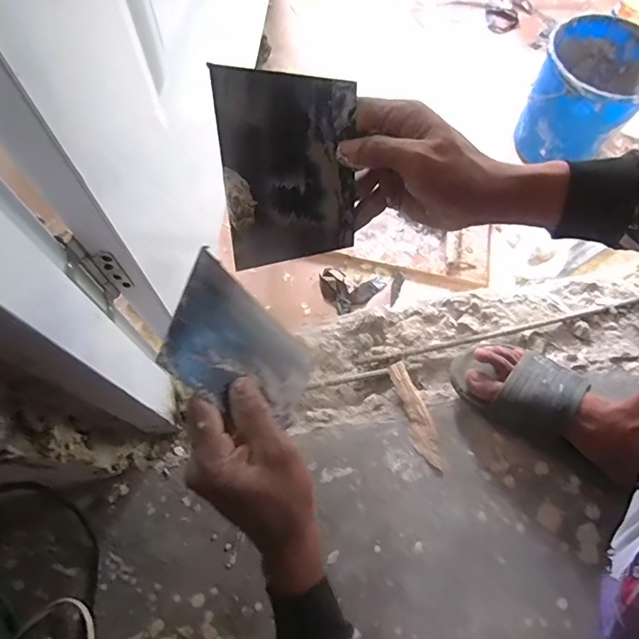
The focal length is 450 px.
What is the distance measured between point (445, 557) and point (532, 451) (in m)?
0.18

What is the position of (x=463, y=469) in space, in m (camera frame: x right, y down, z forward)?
(0.190, 0.197, 0.598)

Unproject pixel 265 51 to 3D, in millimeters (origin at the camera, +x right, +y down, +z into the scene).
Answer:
(-152, -750, 1270)

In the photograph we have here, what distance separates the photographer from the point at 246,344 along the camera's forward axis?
35.8cm

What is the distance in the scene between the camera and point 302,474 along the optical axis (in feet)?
1.01

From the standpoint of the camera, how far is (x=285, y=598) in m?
0.31

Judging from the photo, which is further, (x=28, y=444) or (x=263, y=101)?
(x=28, y=444)

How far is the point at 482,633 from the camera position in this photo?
52.7cm

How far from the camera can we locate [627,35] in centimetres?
102.3

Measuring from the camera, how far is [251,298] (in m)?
0.37

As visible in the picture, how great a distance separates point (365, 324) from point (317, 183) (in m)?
0.35

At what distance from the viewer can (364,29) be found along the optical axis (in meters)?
1.39

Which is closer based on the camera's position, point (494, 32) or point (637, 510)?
point (637, 510)

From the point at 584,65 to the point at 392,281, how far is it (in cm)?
72.0

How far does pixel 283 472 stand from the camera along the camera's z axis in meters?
0.30

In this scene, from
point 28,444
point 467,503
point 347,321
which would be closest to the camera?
point 28,444

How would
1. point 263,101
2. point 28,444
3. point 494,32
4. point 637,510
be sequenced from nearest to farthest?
point 263,101
point 28,444
point 637,510
point 494,32

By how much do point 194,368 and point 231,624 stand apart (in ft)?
1.27

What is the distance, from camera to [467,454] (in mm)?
605

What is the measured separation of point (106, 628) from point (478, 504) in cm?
46.5

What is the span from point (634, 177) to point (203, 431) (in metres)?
0.34

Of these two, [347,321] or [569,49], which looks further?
[569,49]

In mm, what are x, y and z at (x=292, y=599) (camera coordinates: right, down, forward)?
(-18, 190, 308)
